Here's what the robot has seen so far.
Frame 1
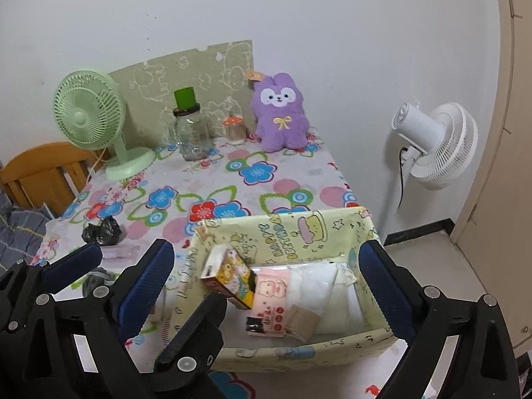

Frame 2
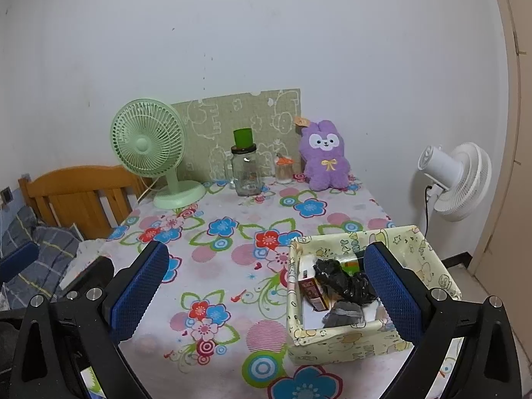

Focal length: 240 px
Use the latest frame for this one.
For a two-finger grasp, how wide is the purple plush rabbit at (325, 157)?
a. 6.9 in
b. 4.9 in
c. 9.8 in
b
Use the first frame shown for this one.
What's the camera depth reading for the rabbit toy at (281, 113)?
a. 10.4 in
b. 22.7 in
b
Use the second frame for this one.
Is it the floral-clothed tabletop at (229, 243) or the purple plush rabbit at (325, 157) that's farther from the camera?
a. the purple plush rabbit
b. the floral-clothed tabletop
a
